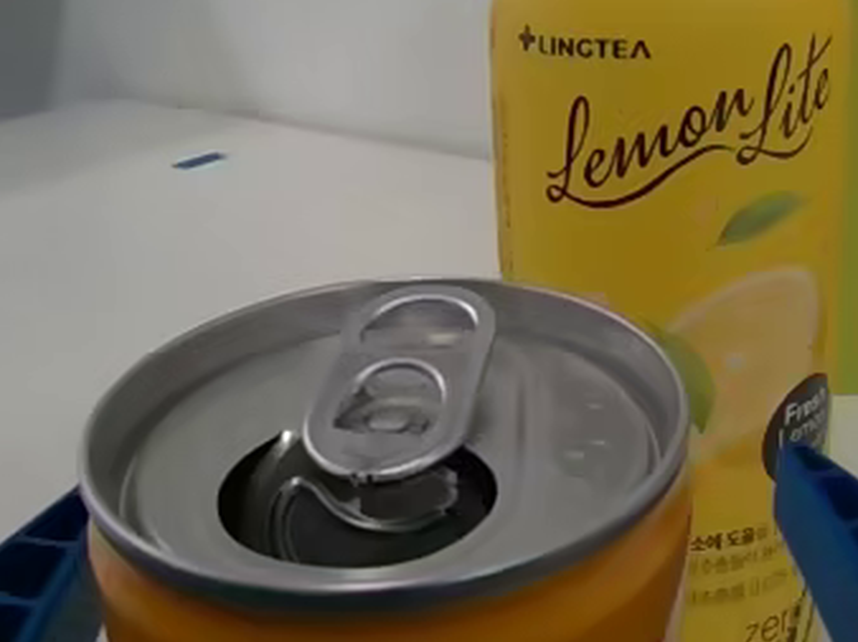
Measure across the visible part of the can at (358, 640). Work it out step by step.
Actual size: about 4.5 cm
Edge pixels: (107, 640), (673, 640)
Apparent size = 673 - 107 = 566 px
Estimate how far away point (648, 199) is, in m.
0.16
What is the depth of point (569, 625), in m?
0.07
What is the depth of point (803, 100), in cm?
15.6
